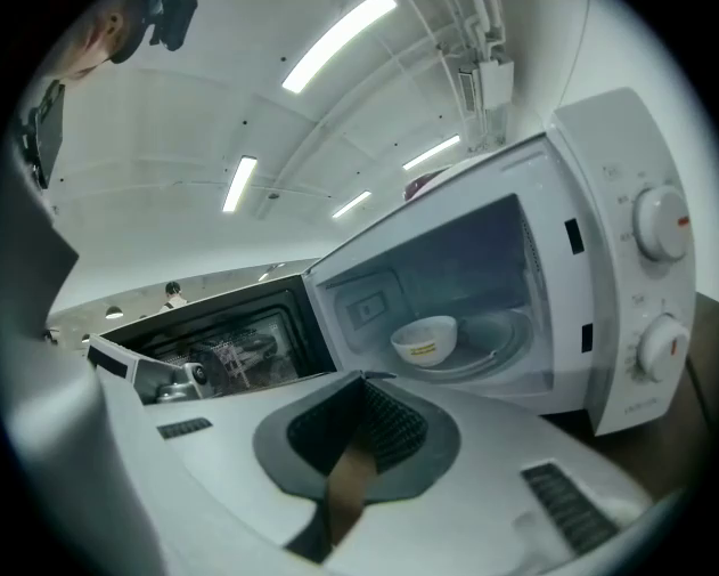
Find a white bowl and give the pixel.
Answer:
(425, 338)

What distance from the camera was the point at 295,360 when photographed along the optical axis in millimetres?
260

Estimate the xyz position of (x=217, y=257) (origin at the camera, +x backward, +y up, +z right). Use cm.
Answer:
(-308.8, 66.2, -308.8)

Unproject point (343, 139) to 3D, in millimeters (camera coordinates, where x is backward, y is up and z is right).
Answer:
(-2499, 2645, -294)

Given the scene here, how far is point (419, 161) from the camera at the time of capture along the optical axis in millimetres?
2827

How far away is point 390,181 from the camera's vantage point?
400.7cm

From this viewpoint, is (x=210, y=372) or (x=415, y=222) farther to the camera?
(x=210, y=372)

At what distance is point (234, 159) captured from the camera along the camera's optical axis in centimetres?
208.2

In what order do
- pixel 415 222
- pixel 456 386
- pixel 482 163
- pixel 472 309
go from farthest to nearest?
pixel 472 309
pixel 456 386
pixel 415 222
pixel 482 163

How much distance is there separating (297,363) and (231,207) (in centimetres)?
327.4

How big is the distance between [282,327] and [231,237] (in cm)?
426.4

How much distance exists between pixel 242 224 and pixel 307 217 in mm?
1740

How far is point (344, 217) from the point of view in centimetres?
489.3

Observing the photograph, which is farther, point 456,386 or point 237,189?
point 237,189

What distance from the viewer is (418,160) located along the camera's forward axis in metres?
2.802

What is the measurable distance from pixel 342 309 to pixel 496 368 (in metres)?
0.267

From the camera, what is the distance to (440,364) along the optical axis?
21.8 cm

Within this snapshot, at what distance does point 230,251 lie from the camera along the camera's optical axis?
3279mm
